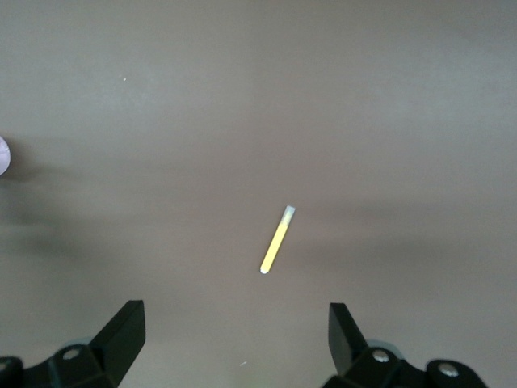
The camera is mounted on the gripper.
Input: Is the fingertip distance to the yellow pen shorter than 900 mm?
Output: yes
